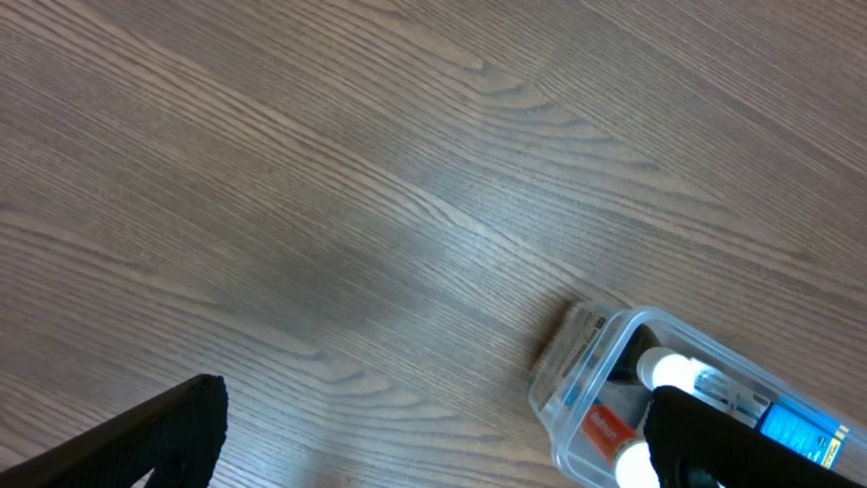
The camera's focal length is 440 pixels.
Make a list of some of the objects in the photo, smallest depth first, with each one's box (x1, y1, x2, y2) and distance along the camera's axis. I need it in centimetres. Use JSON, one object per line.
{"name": "orange bottle", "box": [581, 403, 660, 488], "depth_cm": 26.1}
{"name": "black object", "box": [607, 324, 660, 385], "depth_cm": 32.4}
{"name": "clear plastic bin", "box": [530, 302, 867, 488], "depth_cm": 33.7}

